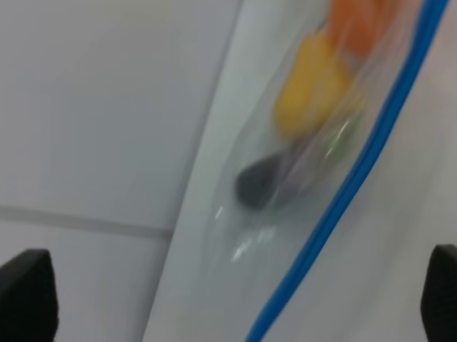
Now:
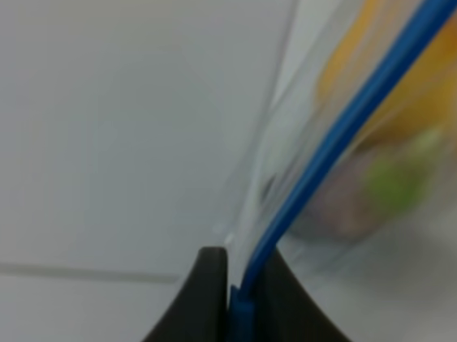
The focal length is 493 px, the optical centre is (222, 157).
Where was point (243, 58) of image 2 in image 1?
[205, 77]
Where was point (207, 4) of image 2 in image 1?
[183, 40]
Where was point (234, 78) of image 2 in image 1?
[200, 89]
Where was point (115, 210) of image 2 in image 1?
[126, 177]
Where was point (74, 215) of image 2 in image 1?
[100, 180]
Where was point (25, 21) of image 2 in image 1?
[72, 45]
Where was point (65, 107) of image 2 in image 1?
[96, 104]
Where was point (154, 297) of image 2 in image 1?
[150, 240]
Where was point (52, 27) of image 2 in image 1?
[89, 50]
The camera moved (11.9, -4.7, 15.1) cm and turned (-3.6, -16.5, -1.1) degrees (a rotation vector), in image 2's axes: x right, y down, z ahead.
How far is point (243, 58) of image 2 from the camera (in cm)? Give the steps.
Match in image 1: (205, 77)
Lens distortion: small
Corrected for the turn = (205, 77) rotated by (3.6, 16.5, 1.1) degrees = (352, 43)
Disparity in x = 352 − 243 = 109 px
Pixels from centre = 352 − 222 = 130 px
Depth = (focal length × move right − pixels from centre × move ahead) ÷ disparity = (493 × 11.9 − 130 × 15.1) ÷ 109 = (5866.7 − 1963) ÷ 109 = 3903.7 ÷ 109 = 35.8 cm
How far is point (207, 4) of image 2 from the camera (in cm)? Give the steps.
Match in image 1: (183, 40)
Lens distortion: small
Corrected for the turn = (183, 40) rotated by (3.6, 16.5, 1.1) degrees = (330, 4)
Disparity in x = 330 − 207 = 123 px
Pixels from centre = 330 − 222 = 108 px
Depth = (focal length × move right − pixels from centre × move ahead) ÷ disparity = (493 × 11.9 − 108 × 15.1) ÷ 123 = (5866.7 − 1630.8) ÷ 123 = 4235.9 ÷ 123 = 34.4 cm
